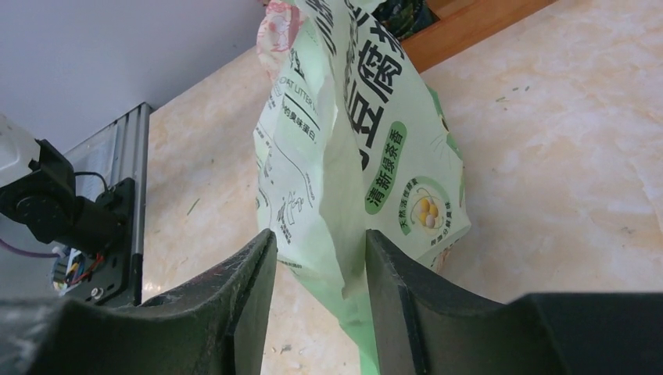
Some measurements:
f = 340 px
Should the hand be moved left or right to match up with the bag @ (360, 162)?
Right
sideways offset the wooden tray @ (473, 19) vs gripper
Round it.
16 centimetres to the right
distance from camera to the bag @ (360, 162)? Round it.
15 centimetres
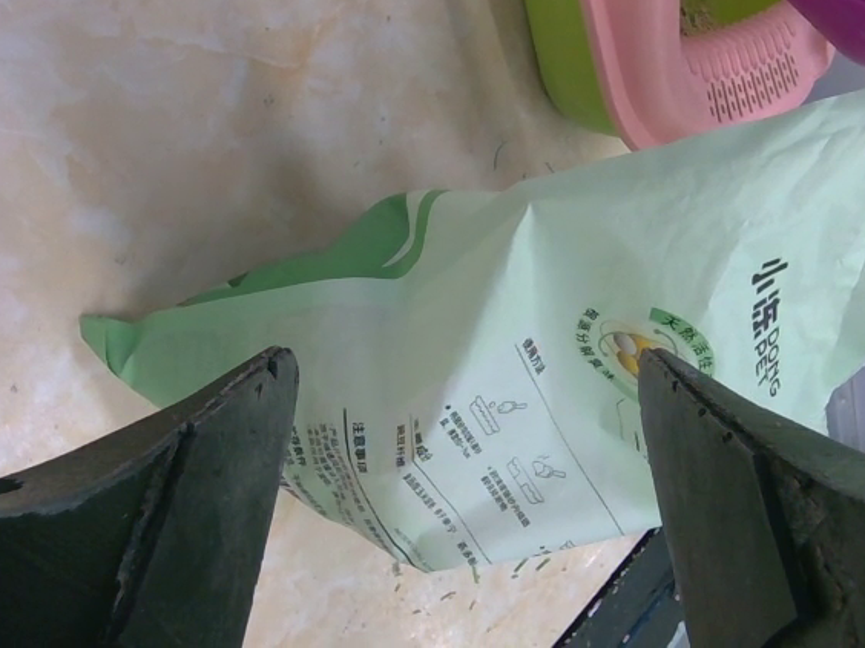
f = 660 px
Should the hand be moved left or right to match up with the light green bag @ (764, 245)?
Right
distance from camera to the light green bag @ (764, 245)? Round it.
19 centimetres
